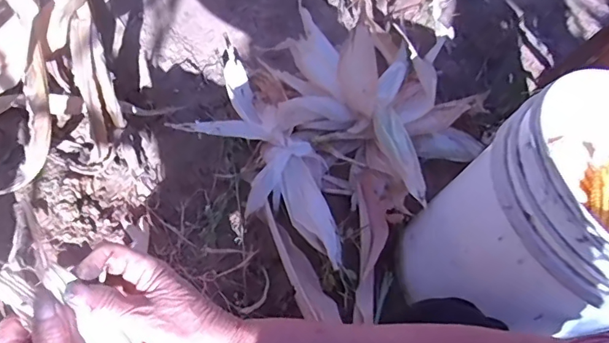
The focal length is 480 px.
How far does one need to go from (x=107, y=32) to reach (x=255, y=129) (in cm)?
45.1

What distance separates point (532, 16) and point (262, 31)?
28.32 inches

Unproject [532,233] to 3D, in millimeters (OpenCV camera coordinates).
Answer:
(254, 71, 580)

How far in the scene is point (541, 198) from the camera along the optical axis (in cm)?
56.2

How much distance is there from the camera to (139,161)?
0.955 metres

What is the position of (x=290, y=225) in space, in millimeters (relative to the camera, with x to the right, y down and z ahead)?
(-27, 95, 833)

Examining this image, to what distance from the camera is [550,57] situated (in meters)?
1.279

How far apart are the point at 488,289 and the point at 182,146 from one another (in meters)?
0.614

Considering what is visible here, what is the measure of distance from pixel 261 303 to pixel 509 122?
488 mm

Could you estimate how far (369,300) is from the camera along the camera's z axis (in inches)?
30.60

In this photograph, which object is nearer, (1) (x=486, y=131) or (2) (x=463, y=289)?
(2) (x=463, y=289)

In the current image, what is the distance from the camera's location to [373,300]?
0.781 metres

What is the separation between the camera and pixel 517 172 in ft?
1.940

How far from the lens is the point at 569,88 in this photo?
0.705m

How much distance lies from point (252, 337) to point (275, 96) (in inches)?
27.97

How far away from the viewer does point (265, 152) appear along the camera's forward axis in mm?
879

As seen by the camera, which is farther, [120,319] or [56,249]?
[56,249]

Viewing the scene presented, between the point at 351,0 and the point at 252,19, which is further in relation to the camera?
the point at 351,0

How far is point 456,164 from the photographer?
3.385ft

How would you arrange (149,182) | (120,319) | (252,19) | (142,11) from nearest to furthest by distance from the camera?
1. (120,319)
2. (149,182)
3. (142,11)
4. (252,19)

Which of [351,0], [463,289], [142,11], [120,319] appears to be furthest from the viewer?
[351,0]

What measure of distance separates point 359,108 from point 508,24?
0.650m

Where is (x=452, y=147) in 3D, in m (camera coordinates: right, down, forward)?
(0.294, -0.048, 1.022)
